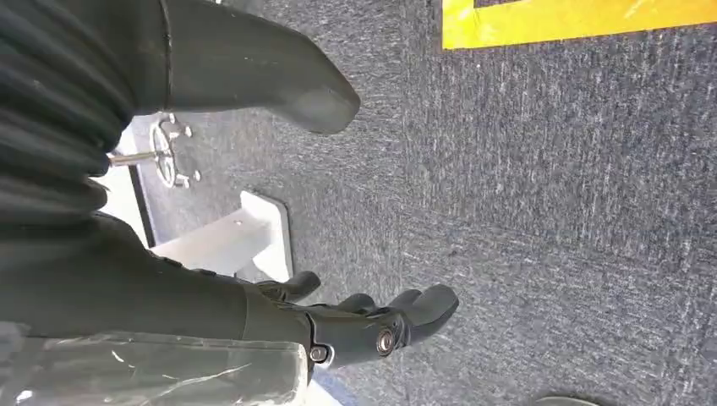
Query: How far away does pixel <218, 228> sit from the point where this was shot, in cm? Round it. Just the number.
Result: 117
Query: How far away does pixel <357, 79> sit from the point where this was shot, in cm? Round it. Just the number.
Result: 79
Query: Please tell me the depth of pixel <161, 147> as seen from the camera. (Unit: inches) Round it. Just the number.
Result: 70
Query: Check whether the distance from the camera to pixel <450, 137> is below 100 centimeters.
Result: Yep
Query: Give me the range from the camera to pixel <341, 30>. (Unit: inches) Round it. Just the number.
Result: 31
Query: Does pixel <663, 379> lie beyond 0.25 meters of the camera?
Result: Yep
